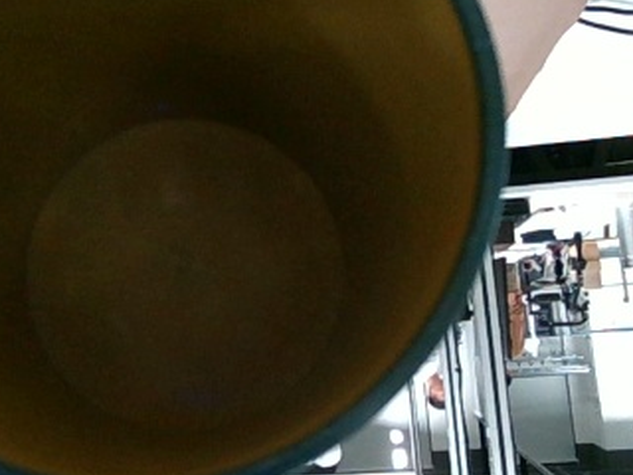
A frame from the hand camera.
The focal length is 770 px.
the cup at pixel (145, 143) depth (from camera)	7 inches
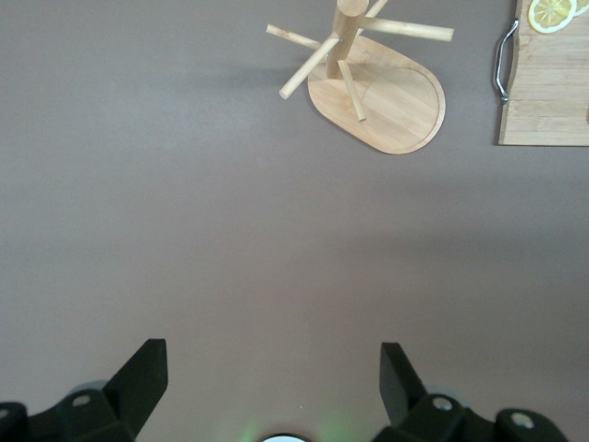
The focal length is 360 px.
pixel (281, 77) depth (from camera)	22 inches
